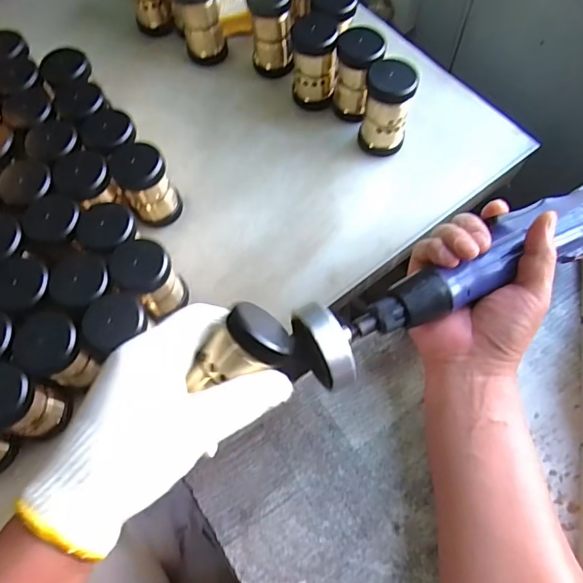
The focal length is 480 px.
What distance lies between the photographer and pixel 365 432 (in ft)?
1.256

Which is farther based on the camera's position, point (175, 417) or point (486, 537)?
point (486, 537)

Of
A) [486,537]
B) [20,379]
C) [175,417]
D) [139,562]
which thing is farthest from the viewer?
[139,562]

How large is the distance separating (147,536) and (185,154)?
1.234 feet

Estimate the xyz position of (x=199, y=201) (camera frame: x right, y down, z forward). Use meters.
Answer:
(-0.091, -0.089, 0.477)

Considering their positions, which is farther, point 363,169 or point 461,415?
point 363,169

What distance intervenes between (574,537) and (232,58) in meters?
0.562

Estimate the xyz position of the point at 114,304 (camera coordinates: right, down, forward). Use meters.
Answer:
(-0.131, 0.009, 0.355)

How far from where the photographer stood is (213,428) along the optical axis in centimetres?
28.0

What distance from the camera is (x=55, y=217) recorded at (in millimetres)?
391

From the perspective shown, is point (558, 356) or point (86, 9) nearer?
point (558, 356)

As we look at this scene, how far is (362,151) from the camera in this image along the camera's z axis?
19.58 inches

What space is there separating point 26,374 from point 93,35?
43.6cm

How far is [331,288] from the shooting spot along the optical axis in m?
0.435

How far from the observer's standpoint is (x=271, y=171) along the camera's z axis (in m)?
0.490

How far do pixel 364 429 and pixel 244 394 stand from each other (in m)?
0.139

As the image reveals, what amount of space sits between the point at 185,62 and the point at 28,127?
0.204m

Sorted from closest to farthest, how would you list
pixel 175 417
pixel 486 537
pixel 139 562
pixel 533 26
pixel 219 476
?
pixel 175 417 → pixel 486 537 → pixel 219 476 → pixel 139 562 → pixel 533 26

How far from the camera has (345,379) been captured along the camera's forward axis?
31.4cm

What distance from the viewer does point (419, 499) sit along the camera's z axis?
36.3cm

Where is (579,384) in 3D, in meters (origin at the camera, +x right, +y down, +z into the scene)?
(0.233, 0.075, 0.389)

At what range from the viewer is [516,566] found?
292 mm
